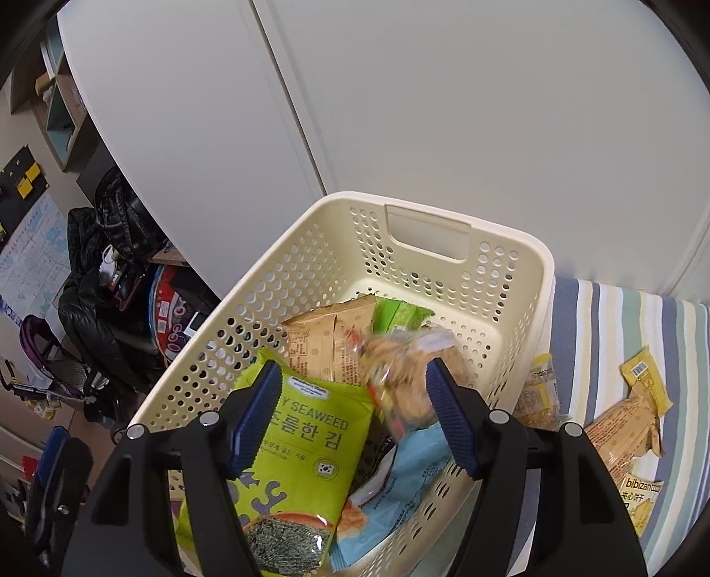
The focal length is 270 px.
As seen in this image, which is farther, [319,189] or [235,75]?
[319,189]

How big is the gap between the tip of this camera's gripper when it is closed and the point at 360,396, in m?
0.05

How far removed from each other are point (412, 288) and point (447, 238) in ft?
0.27

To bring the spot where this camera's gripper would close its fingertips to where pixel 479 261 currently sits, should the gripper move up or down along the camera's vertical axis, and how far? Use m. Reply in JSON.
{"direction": "up", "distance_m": 0.060}

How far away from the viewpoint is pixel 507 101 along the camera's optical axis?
0.456 ft

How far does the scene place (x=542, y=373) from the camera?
17.6cm

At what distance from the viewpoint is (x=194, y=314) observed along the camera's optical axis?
0.89m

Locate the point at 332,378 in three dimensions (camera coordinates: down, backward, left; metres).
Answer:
(0.056, -0.177, 0.014)

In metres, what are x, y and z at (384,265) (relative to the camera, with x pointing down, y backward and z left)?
(-0.028, -0.266, -0.030)

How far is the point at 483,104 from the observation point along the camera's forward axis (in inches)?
5.91

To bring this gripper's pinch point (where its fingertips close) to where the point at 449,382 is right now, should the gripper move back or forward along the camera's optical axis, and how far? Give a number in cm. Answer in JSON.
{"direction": "back", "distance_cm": 3.6}

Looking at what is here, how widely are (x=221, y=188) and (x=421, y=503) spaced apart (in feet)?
1.33

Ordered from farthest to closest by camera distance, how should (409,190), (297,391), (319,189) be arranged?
(319,189) → (409,190) → (297,391)

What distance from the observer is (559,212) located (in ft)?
0.62

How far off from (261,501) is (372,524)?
6.2 centimetres

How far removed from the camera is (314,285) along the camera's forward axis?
256 millimetres

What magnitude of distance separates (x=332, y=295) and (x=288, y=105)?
19.5 centimetres

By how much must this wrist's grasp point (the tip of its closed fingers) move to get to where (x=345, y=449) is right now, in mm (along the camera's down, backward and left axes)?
(55, -13, 6)

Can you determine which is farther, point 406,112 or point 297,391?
point 406,112

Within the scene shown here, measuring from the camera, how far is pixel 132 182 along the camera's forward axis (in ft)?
1.26

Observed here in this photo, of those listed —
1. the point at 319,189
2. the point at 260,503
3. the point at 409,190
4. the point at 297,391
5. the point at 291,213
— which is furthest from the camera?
the point at 291,213

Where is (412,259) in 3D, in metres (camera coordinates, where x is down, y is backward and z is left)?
(-0.029, -0.230, -0.050)

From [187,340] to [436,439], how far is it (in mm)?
1028

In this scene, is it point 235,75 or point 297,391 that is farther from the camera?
point 235,75

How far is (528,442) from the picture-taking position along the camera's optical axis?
63 mm

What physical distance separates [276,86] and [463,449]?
0.28 m

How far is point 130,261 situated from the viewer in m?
0.67
